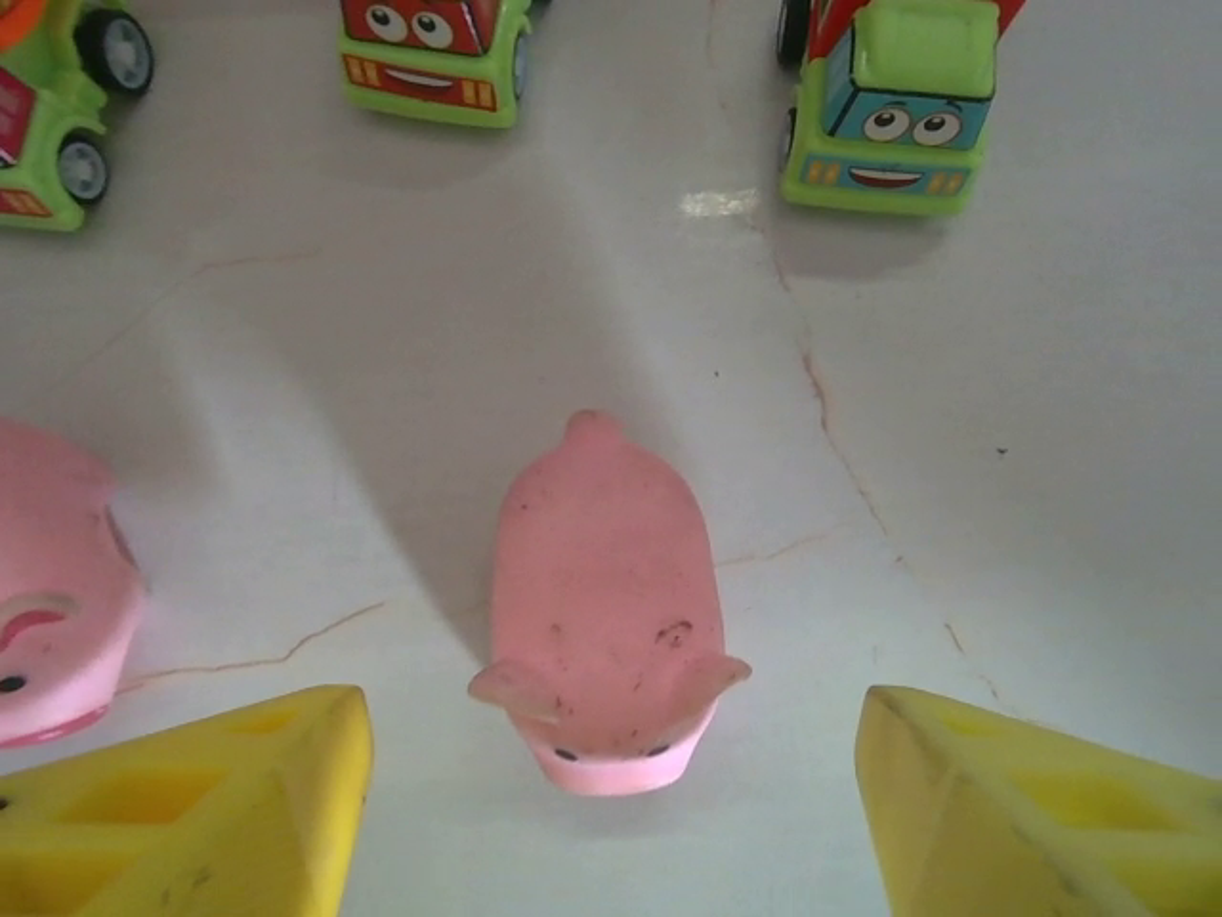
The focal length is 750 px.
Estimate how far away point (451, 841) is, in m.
0.11
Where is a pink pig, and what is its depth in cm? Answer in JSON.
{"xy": [608, 673], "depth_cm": 8.9}
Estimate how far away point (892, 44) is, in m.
0.10
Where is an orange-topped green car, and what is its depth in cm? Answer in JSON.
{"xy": [69, 52], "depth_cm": 12.0}
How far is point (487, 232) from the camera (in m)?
0.13
